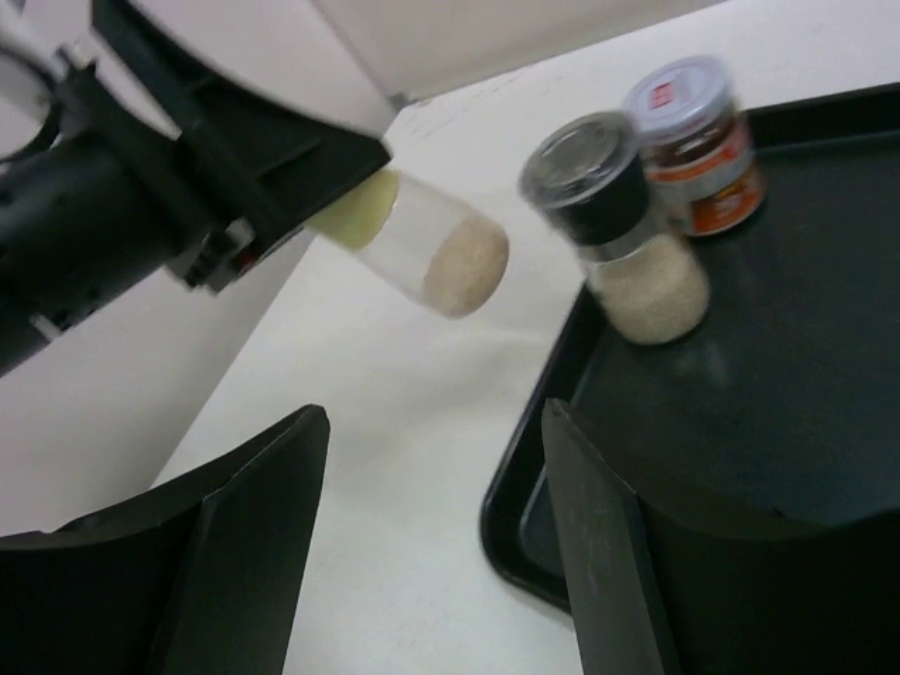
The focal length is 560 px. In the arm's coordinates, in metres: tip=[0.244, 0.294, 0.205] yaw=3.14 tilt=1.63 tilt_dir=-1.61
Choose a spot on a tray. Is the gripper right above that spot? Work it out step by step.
Tray: at (805, 312)
Where the gripper would land: (667, 605)
Error right in the image ≈ 0.115 m
Error up in the image ≈ 0.127 m
Image right, in the arm's axes = (cos(yaw), sin(yaw)) = (cos(3.14), sin(3.14)) = (-1.000, 0.002)
Image up, in the arm's axes = (-sin(yaw), cos(yaw)) = (-0.002, -1.000)
Move = error right * image right + error up * image up = 0.115 * (-1.000, 0.002) + 0.127 * (-0.002, -1.000) = (-0.115, -0.127) m
Goal = tip + move = (0.244, 0.294) + (-0.115, -0.127) = (0.129, 0.167) m
Distance to move = sqrt((-0.115)^2 + (-0.127)^2) = 0.171 m
Lined up (within 0.02 m)? 0.171 >= 0.02, so no
